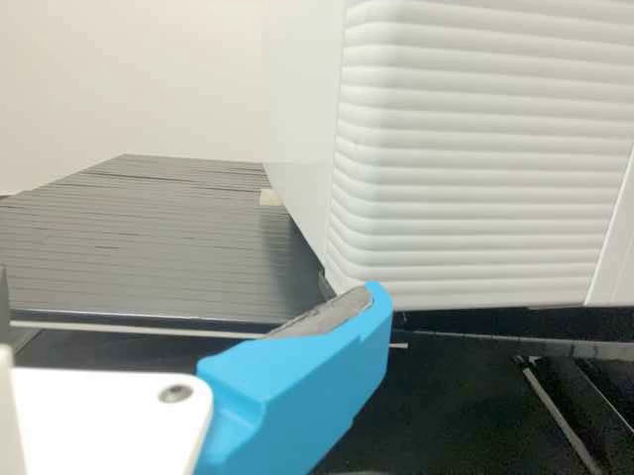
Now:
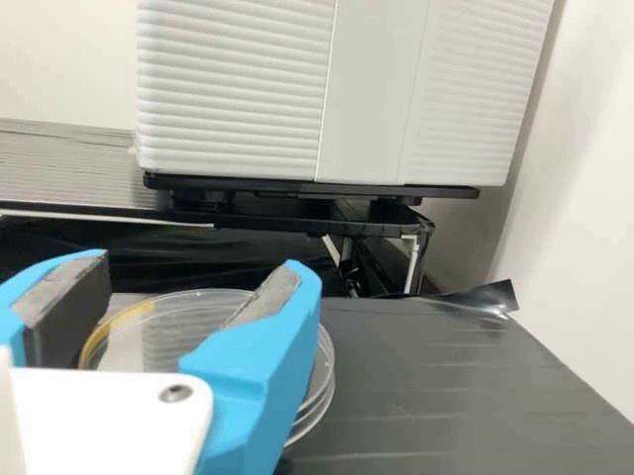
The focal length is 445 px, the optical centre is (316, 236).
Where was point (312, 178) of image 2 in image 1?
[580, 303]
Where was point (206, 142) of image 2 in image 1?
[437, 268]
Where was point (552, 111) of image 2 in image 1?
out of view
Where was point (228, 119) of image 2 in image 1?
[472, 232]
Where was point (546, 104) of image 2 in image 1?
out of view
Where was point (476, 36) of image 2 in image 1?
out of view
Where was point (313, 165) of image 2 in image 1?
[584, 291]
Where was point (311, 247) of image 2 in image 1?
hidden
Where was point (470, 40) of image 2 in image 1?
out of view
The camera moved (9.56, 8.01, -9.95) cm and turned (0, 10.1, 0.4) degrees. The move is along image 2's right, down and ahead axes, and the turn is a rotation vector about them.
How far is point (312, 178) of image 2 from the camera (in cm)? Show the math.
Same point in image 1: (580, 303)
Lens distortion: small
With the camera's turn undone = (580, 303) rotated by (0, -10.1, -0.4) degrees = (483, 296)
Parallax in x = 483 - 312 = 171 px
Pixels from centre = 483 - 316 = 167 px
Depth = (focal length * move right - pixels from centre * move ahead) / parallax = (445 * 9.56 - 167 * (-9.95)) / 171 = (4254.2 - (-1661.65)) / 171 = 5915.85 / 171 = 34.6 cm
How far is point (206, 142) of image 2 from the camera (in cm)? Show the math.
Same point in image 1: (437, 268)
Lens distortion: small
With the camera's turn undone = (437, 268) rotated by (0, -10.1, -0.4) degrees = (356, 266)
Parallax in x = 356 - 206 = 150 px
Pixels from centre = 356 - 316 = 40 px
Depth = (focal length * move right - pixels from centre * move ahead) / parallax = (445 * 9.56 - 40 * (-9.95)) / 150 = (4254.2 - (-398)) / 150 = 4652.2 / 150 = 31.0 cm
